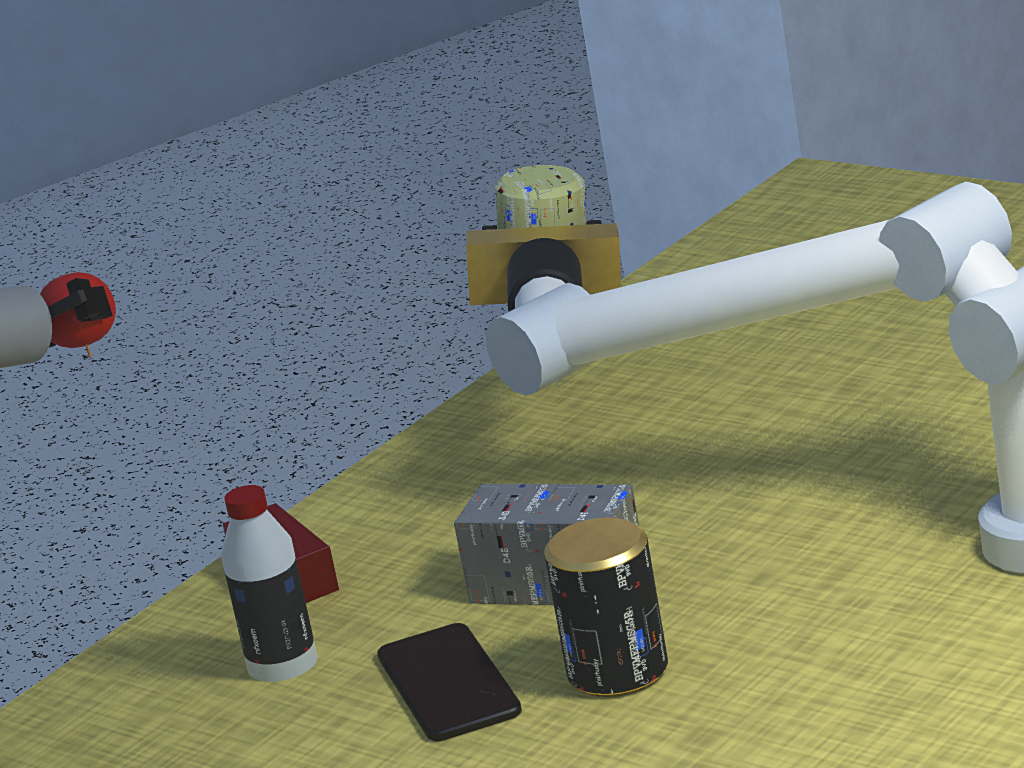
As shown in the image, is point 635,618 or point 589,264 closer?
point 635,618

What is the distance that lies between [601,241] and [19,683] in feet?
5.672

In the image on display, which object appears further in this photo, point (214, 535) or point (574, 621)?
point (214, 535)

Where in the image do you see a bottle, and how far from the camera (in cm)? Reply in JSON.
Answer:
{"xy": [265, 589], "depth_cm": 238.0}

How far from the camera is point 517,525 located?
242.4 centimetres

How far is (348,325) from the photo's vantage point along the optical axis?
5.008m

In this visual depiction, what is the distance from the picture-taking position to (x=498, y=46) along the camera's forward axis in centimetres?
609.3

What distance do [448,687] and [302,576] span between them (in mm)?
212

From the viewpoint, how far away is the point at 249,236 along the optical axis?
5421 mm

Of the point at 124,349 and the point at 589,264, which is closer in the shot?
the point at 589,264

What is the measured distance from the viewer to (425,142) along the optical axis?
5.688 m

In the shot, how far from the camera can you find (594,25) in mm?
3682

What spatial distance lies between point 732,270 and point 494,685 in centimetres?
35.8

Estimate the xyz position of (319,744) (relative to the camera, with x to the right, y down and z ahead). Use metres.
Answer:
(-0.138, 0.259, 2.319)

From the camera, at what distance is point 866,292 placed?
236.9 centimetres

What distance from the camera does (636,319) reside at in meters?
2.447

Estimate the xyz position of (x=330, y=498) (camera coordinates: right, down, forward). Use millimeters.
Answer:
(-150, 95, 2676)

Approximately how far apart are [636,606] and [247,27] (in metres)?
3.794
